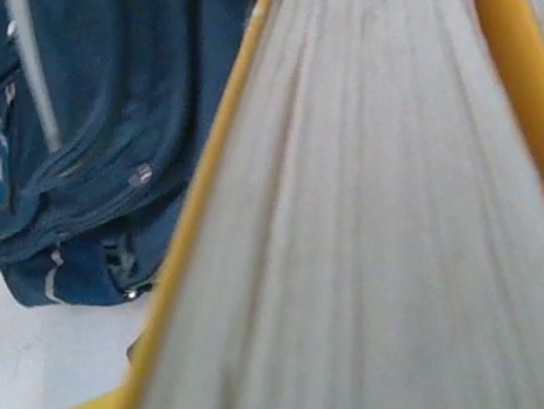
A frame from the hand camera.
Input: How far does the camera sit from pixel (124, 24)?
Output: 331 mm
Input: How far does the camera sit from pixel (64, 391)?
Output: 605 mm
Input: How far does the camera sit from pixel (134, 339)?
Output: 532 mm
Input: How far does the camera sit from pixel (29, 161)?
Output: 487 mm
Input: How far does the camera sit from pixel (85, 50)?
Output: 336 mm
